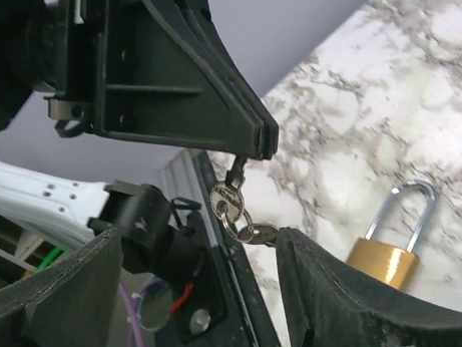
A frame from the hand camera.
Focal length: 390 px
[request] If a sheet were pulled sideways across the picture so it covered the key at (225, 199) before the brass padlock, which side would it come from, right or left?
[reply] Left
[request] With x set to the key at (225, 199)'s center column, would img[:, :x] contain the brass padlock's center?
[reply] No
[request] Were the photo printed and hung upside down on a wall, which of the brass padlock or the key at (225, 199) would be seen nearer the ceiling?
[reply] The brass padlock
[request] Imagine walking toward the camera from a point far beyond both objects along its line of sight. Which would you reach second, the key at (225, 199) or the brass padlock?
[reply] The key
